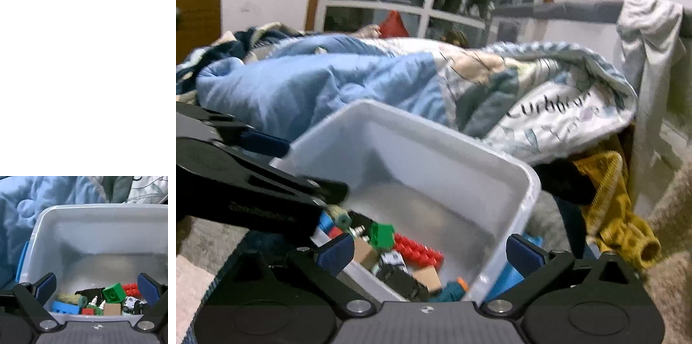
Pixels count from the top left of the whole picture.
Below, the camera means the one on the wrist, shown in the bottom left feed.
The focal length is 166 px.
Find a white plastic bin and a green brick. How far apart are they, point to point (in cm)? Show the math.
White plastic bin: at (119, 211), depth ~ 26.6 cm
Green brick: at (112, 293), depth ~ 27.9 cm
Gap across the image ~ 14.0 cm
Depth gap = 27.9 - 26.6 = 1.3 cm
Distance = sqrt(gap across the image**2 + depth gap**2) = sqrt(14.0**2 + 1.3**2) = 14.1 cm
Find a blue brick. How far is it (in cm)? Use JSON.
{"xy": [64, 307], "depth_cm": 25.5}
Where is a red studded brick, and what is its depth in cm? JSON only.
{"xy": [131, 288], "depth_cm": 31.0}
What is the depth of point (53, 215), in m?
0.274
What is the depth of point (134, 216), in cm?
27.2
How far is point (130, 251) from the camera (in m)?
0.355
